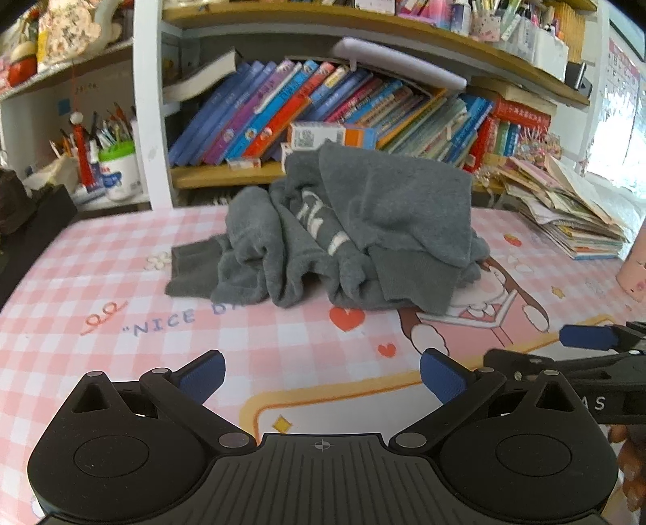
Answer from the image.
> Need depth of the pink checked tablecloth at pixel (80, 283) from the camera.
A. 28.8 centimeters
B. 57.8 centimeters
A.
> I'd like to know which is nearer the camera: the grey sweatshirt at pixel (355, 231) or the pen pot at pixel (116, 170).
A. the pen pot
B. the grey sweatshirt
B.
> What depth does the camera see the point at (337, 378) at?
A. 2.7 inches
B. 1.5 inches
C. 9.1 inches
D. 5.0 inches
C.
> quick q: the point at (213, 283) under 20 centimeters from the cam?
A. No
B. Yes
A.
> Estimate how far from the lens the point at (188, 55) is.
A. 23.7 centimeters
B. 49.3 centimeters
B.
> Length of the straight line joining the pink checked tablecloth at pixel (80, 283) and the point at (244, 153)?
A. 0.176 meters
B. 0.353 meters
B.
